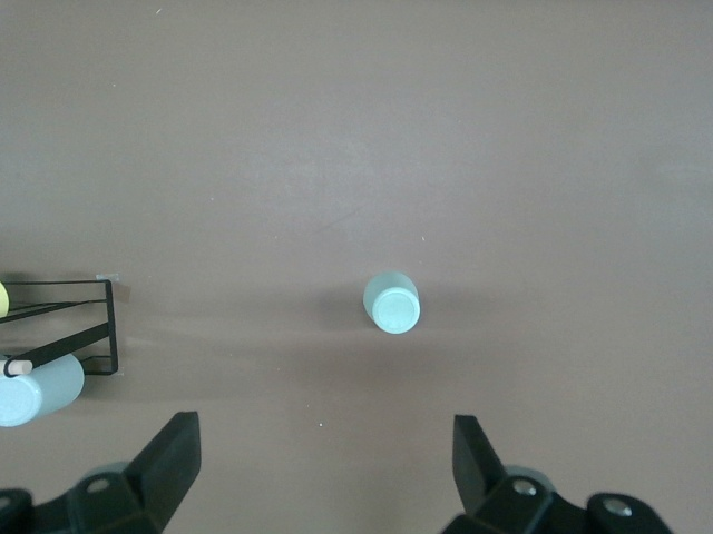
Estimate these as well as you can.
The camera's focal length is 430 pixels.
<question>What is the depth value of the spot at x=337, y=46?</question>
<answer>0.552m</answer>
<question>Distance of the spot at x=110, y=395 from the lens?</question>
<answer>0.600m</answer>
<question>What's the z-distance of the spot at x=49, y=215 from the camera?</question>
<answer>0.573m</answer>
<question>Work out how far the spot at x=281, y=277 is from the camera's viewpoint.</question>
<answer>0.585m</answer>
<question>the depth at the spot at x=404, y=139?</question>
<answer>0.566m</answer>
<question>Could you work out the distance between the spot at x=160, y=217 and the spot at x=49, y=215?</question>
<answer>0.150m</answer>
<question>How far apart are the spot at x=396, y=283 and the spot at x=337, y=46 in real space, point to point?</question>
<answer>0.315m</answer>
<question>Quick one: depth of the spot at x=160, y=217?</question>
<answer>0.575m</answer>
